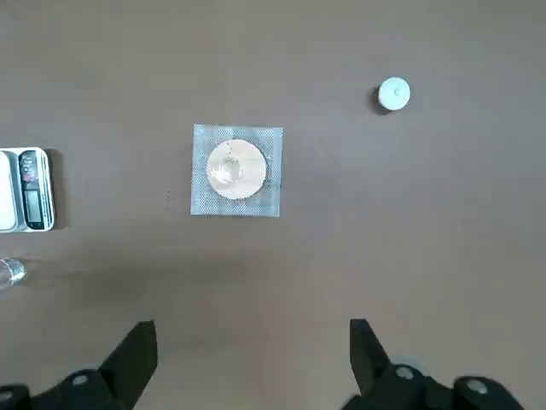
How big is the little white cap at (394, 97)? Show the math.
Actual size ≈ 5.4 cm
Edge pixels: (394, 77), (394, 110)
Apparent size = 110 - 77 = 33 px
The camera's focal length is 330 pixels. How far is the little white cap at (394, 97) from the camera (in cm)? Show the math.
Distance from the camera = focal length * actual size / apparent size = 330 * 5.4 / 33 = 54.0 cm
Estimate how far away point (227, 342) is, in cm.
62.1
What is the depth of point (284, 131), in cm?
58.3
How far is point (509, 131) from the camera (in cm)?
57.4
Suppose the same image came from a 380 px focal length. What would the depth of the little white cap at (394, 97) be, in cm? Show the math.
Distance from the camera = focal length * actual size / apparent size = 380 * 5.4 / 33 = 62.2 cm
